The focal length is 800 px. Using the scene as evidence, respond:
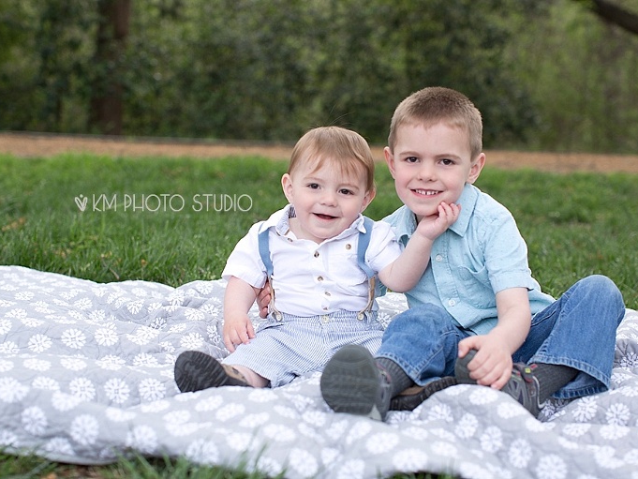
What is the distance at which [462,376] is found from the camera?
7.26 ft

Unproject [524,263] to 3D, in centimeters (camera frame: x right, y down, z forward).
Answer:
(62, 7, 243)

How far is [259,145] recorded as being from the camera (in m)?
11.5

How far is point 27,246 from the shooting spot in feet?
12.6

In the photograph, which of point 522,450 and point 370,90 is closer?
point 522,450

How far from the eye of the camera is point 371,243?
263 cm

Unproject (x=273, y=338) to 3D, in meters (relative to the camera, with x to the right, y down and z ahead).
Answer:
(-0.15, 0.32, 2.58)

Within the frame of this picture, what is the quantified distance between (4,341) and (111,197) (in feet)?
10.7

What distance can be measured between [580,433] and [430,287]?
0.71 m

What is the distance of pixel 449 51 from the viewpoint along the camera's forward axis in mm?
13790

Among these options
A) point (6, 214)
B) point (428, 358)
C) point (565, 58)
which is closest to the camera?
point (428, 358)

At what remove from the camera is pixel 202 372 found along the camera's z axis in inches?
87.2

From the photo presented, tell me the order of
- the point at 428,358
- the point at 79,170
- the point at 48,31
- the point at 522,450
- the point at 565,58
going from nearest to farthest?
1. the point at 522,450
2. the point at 428,358
3. the point at 79,170
4. the point at 48,31
5. the point at 565,58

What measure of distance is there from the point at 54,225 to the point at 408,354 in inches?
101

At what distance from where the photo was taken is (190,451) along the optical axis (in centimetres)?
188

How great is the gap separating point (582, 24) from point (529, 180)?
30.1ft

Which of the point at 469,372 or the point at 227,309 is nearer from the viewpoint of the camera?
the point at 469,372

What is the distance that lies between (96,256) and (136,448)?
206 centimetres

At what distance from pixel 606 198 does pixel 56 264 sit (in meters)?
4.78

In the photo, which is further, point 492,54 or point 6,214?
point 492,54

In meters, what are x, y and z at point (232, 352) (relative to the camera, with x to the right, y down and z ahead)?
(-0.28, 0.37, 2.61)

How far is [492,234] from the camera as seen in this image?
2.51 meters

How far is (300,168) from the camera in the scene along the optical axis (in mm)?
2590
